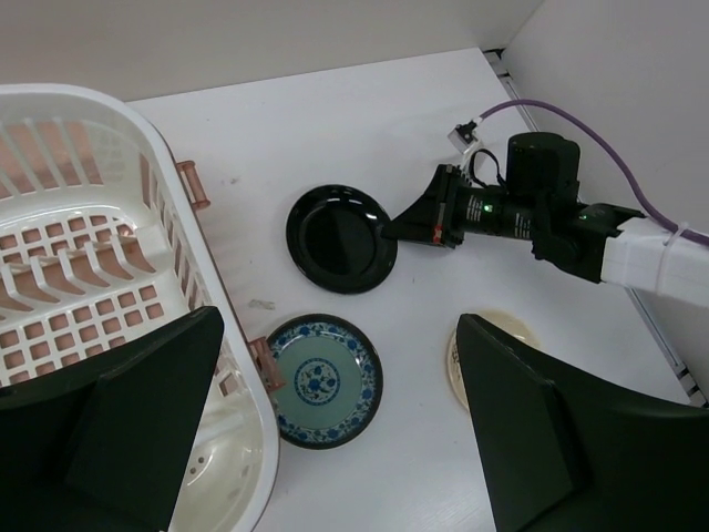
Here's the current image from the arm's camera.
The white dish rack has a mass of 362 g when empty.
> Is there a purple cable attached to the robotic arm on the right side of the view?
Yes, there is.
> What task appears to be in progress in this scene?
Robotic arms appear to be handling plates beside a dish rack.
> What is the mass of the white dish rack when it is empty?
The empty white dish rack has a mass of 362 g.
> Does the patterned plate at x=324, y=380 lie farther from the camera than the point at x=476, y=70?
No.
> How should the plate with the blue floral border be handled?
Grip it gently by the rim.
